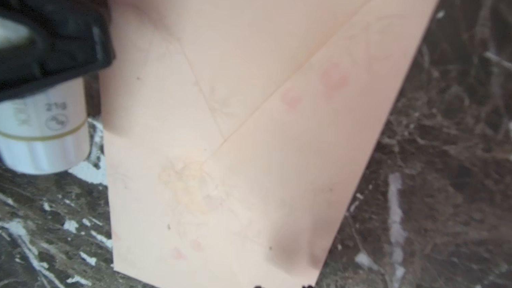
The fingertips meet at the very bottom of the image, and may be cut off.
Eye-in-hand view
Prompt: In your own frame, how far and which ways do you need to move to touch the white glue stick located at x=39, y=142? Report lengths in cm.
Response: left 7.8, then up 5.6, then forward 0.6

